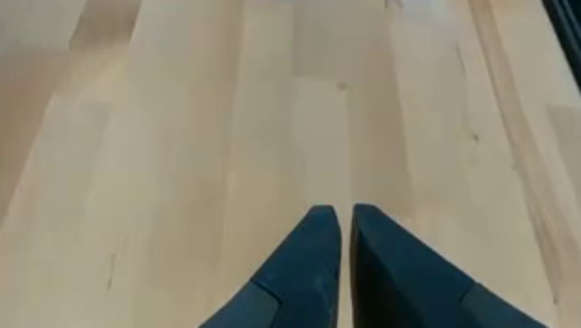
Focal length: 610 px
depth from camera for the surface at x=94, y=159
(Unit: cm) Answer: approximately 43.0cm
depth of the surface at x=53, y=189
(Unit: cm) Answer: approximately 40.9cm
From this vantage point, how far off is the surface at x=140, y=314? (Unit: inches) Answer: approximately 14.6in
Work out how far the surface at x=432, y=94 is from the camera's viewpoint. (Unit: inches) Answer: approximately 21.2in
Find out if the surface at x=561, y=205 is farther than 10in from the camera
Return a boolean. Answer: true
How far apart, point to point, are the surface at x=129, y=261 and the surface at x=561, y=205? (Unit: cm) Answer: approximately 33.5cm
